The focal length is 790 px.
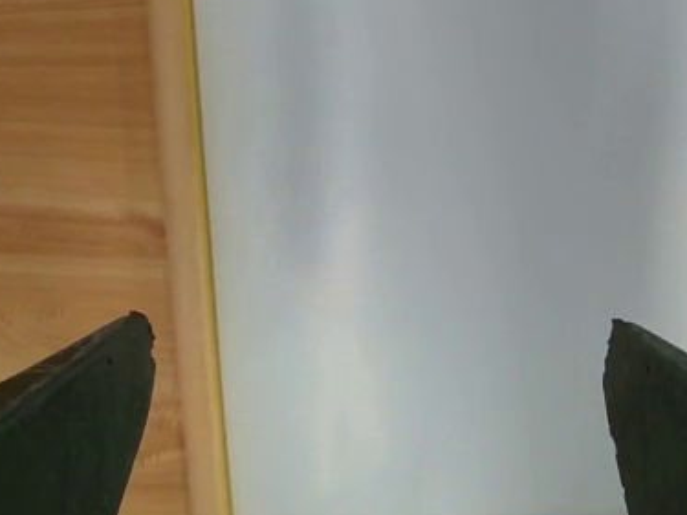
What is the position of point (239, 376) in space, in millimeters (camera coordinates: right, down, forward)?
(-45, 51, 348)

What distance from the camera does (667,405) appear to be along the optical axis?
4.51 inches

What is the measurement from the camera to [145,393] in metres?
0.147

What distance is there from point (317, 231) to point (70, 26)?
131 millimetres

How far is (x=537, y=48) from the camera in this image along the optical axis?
0.314 metres

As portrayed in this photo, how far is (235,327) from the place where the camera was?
34.4 cm

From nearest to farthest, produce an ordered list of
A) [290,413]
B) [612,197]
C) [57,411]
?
[57,411]
[612,197]
[290,413]

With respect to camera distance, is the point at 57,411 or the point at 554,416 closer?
the point at 57,411

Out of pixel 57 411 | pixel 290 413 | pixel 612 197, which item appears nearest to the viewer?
pixel 57 411

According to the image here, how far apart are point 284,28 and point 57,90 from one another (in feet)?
0.323

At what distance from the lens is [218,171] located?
33.3cm

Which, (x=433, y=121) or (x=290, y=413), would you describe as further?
(x=290, y=413)

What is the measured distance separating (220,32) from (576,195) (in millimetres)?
160

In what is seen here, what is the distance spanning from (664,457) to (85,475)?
8.6cm

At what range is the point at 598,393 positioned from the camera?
1.106ft

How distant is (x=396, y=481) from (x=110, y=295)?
149mm

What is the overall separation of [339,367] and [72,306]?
11.9 centimetres

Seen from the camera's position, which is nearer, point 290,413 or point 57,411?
point 57,411

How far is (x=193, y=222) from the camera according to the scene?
332 mm

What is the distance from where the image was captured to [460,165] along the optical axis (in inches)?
12.77

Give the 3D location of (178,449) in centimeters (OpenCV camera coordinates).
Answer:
(-7.3, 8.5, 35.7)

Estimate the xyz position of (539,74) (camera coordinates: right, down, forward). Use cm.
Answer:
(7.9, -7.4, 31.5)

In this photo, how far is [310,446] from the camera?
13.82 inches
